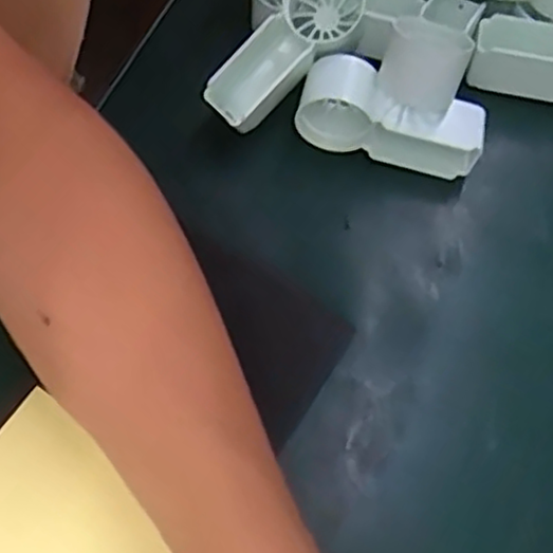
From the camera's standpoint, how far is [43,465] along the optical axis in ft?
1.060

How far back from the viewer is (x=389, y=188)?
1.278 ft

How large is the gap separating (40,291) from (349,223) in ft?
0.528

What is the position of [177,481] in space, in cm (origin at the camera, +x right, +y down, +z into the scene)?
(-3.5, 7.3, 26.4)

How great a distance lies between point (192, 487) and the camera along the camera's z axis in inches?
10.25

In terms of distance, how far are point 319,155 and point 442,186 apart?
6.8 cm

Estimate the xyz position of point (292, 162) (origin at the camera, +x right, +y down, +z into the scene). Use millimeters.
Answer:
(8, -61, 395)

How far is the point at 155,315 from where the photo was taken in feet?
0.923

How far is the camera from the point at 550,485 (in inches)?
12.45

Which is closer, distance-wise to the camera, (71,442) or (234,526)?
(234,526)

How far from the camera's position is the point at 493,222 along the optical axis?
0.378 meters

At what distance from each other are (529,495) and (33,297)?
0.717ft

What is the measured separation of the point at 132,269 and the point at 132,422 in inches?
2.29

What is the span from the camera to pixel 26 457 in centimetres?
32.4

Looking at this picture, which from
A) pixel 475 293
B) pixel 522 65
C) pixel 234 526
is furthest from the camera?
pixel 522 65

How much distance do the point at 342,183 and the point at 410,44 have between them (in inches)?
3.03

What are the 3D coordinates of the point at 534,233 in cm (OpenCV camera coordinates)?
(12.9, -2.2, 37.2)

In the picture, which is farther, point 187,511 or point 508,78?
point 508,78

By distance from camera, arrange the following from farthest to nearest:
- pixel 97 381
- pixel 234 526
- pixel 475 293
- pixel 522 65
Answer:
1. pixel 522 65
2. pixel 475 293
3. pixel 97 381
4. pixel 234 526

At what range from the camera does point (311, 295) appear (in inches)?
14.58

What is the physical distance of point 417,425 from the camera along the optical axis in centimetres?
32.9

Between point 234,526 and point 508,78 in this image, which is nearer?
point 234,526

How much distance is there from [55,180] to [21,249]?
1.17 inches
